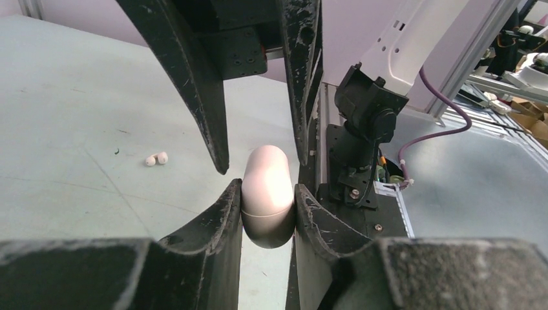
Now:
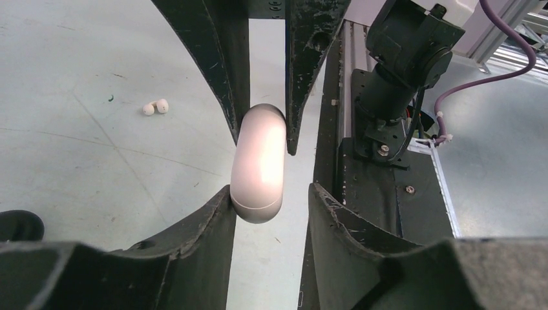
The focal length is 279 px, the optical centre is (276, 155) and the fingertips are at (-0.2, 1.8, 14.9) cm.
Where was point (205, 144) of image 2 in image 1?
[200, 191]
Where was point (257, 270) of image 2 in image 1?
[247, 301]
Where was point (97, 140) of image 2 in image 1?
[105, 188]
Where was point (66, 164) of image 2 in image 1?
[77, 209]
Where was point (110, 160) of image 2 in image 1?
[116, 205]
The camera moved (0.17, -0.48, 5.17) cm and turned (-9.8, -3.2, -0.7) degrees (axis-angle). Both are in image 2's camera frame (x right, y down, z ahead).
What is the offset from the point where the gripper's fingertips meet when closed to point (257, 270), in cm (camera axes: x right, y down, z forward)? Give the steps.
In image 1: (247, 301)
Lens distortion: small
Corrected for the turn = (247, 301) rotated by (9.8, 3.2, 0.7) degrees = (263, 244)
Disparity in y = 244 − 270 = -26 px
Pixels from centre = 244 − 155 = 89 px
Depth = (focal length × move down − pixels from centre × move ahead) / disparity = (279 × (-0.48) − 89 × 5.17) / (-26) = (-133.92 − 460.13) / (-26) = -594.05 / (-26) = 22.8 cm
Right of the camera = (x − centre x) × depth / focal length = (257 − 276) × 22.8 / 279 = -1.6 cm
Down from the camera = (y − centre y) × depth / focal length = (270 − 155) × 22.8 / 279 = 9.4 cm
From the fingertips = (right, down, depth) − fingertips = (-1.6, 9.4, 22.8) − (-0.2, 1.8, 14.9) = (-1.4, 7.6, 7.9) cm
If I closed now, would that point be between the fingertips? no
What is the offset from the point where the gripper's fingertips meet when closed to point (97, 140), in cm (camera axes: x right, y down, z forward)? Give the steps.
In image 1: (105, 188)
Lens distortion: small
Corrected for the turn = (105, 188) rotated by (9.8, 3.2, 0.7) degrees = (126, 138)
Disparity in x = 126 − 97 = 29 px
Pixels from centre = 126 − 276 = -150 px
Depth = (focal length × move right − pixels from centre × move ahead) / disparity = (279 × 0.17 − (-150) × 5.17) / 29 = (47.43 − (-775.5)) / 29 = 822.93 / 29 = 28.4 cm
Right of the camera ≈ -18.4 cm
Down from the camera ≈ -1.6 cm
From the fingertips = (right, down, depth) − fingertips = (-18.4, -1.6, 28.4) − (-0.2, 1.8, 14.9) = (-18.2, -3.4, 13.5) cm
If I closed now, would that point be between the fingertips? no
